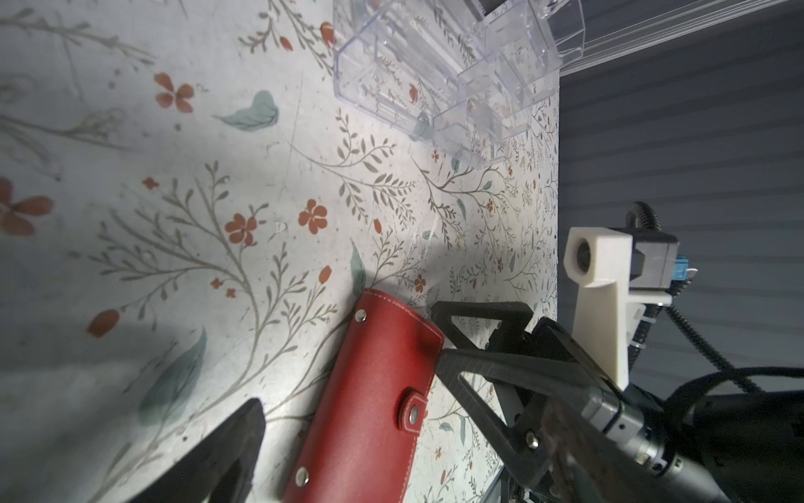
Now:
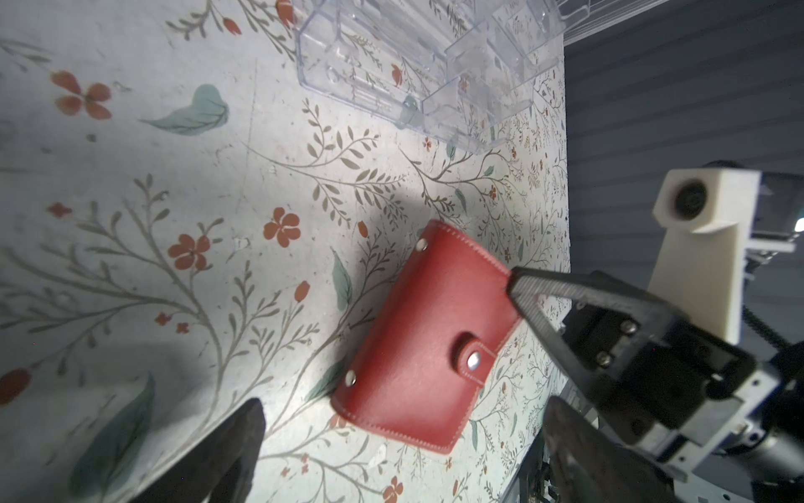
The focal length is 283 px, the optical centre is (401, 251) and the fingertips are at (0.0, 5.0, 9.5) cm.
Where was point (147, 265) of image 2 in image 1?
[208, 236]
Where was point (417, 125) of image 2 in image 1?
[428, 138]
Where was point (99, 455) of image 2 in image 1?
[161, 392]
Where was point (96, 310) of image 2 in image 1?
[169, 269]
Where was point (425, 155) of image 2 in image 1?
[433, 166]
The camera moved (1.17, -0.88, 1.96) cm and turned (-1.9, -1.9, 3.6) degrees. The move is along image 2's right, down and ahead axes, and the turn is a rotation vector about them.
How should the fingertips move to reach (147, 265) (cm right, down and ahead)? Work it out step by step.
Match in image 1: (208, 236)
Lens distortion: small
Without the rotation = (208, 236) rotated by (1.9, 1.9, -3.6) degrees = (220, 239)
Disparity in x = 220 - 147 = 73 px
Pixels from centre = 220 - 401 = -181 px
Depth = (focal length * move right - pixels from centre * move ahead) / disparity = (283 * 1.17 - (-181) * 1.96) / 73 = (331.11 - (-354.76)) / 73 = 685.87 / 73 = 9.4 cm
Right of the camera = (x - centre x) * depth / focal length = (147 - 401) * 9.4 / 283 = -8.4 cm
Down from the camera = (y - centre y) * depth / focal length = (265 - 251) * 9.4 / 283 = 0.5 cm
Offset = (right, down, depth) - fingertips = (-8.4, 0.5, 9.4) - (0.0, 5.0, 9.5) = (-8.4, -4.5, -0.1) cm
Would the fingertips close on that exact spot? no
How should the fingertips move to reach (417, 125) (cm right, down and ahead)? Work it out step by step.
Match in image 1: (428, 138)
Lens distortion: small
Without the rotation = (428, 138) rotated by (1.9, 1.9, -3.6) degrees = (430, 125)
Disparity in x = 430 - 417 = 13 px
Pixels from centre = 430 - 401 = 29 px
Depth = (focal length * move right - pixels from centre * move ahead) / disparity = (283 * 1.17 - 29 * 1.96) / 13 = (331.11 - 56.84) / 13 = 274.27 / 13 = 21.1 cm
Right of the camera ~ 1.1 cm
Down from the camera ~ -8.8 cm
Offset = (right, down, depth) - fingertips = (1.1, -8.8, 21.1) - (0.0, 5.0, 9.5) = (1.1, -13.8, 11.6) cm
Would the fingertips close on that exact spot? no
